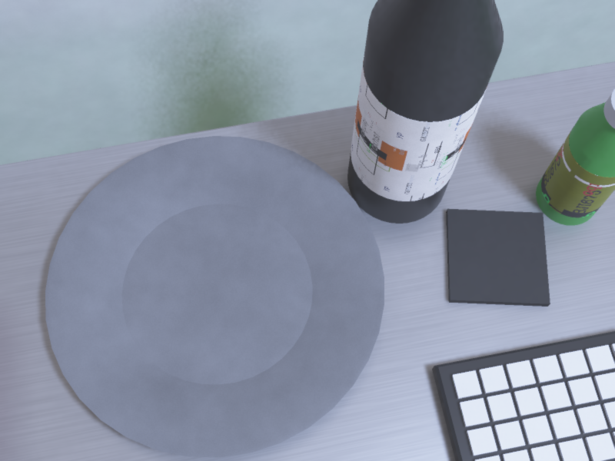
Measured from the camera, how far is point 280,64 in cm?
76.7

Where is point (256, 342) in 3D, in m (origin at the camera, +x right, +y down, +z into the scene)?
(-0.036, 0.078, 0.579)

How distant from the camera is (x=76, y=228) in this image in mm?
596

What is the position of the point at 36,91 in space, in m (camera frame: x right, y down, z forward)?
(-0.239, -0.123, 0.728)

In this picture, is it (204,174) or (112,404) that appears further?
(204,174)

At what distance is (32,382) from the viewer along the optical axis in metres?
0.569

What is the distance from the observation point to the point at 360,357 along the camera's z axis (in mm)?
562

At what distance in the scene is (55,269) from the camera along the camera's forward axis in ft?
1.912

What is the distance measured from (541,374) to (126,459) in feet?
0.934

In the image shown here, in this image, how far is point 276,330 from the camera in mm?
582

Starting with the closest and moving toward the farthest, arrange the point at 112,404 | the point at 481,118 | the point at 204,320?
the point at 112,404 < the point at 204,320 < the point at 481,118

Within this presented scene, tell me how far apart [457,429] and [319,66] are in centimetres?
38.1

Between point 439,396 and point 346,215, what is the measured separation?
144 millimetres

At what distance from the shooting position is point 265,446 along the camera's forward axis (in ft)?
1.764

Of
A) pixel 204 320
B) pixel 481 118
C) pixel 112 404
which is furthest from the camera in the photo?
pixel 481 118

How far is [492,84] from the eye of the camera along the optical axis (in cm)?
66.9

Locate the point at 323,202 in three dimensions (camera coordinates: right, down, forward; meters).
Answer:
(0.012, -0.021, 0.611)

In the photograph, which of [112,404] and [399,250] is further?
[399,250]

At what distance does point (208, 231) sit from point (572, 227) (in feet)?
0.894

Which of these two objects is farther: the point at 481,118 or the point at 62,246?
the point at 481,118

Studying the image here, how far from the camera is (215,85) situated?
2.548 feet

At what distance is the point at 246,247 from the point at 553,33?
0.410 m

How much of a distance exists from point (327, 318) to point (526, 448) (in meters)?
0.158
